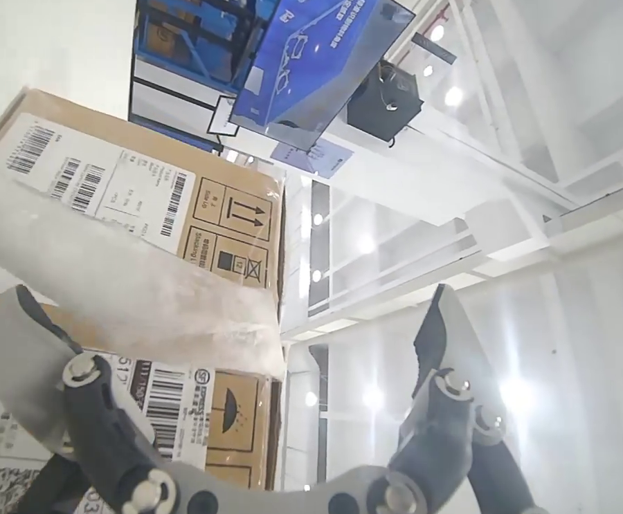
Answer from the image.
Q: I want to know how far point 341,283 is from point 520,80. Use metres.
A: They're about 3.741 m apart.
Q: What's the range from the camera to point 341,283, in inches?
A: 231.9 in from the camera.
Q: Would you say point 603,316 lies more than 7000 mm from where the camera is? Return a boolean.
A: False
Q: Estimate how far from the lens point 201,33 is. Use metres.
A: The camera is 2.471 m from point 201,33.
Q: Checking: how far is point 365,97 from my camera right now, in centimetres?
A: Close to 365.4 cm.
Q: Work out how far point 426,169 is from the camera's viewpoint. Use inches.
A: Its depth is about 170.0 in.
